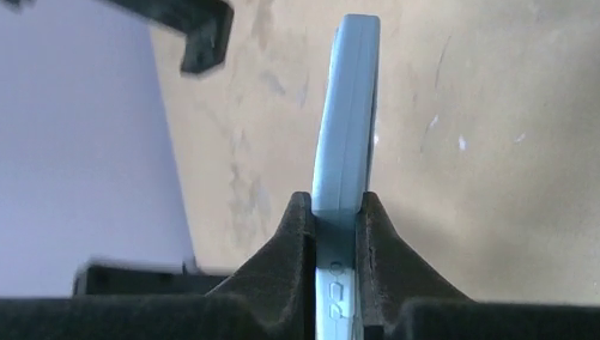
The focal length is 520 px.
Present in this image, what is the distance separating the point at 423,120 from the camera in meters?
0.294

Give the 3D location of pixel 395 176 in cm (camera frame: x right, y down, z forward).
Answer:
(6.1, 0.4, 32.9)

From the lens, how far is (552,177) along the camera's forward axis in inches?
9.17

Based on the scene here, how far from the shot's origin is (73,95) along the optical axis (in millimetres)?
640

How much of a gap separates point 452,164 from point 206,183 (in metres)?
0.383

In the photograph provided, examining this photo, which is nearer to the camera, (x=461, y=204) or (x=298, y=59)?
(x=461, y=204)

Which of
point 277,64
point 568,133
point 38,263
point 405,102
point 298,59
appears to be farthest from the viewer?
point 38,263

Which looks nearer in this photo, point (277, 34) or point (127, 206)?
point (277, 34)

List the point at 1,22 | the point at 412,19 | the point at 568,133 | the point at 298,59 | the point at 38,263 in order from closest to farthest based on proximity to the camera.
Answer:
the point at 568,133
the point at 412,19
the point at 298,59
the point at 1,22
the point at 38,263

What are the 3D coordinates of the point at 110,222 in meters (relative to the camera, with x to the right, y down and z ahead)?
(-0.240, 0.066, 0.690)

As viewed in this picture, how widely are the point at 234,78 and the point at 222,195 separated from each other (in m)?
0.156

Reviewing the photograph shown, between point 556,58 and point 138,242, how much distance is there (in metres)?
0.610

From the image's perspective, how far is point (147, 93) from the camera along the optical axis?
677 millimetres

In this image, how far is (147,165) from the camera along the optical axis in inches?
27.46

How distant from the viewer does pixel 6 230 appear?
63.1 centimetres

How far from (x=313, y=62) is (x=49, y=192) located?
0.425 meters

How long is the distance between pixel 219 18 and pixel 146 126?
523 mm

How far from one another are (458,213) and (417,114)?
0.061 metres

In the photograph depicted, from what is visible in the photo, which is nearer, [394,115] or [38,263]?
[394,115]

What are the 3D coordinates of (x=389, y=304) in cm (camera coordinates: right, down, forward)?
(1.3, 1.9, 7.2)

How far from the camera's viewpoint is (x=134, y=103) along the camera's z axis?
673 mm

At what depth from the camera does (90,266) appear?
0.964ft

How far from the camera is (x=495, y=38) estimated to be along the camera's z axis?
0.784 ft
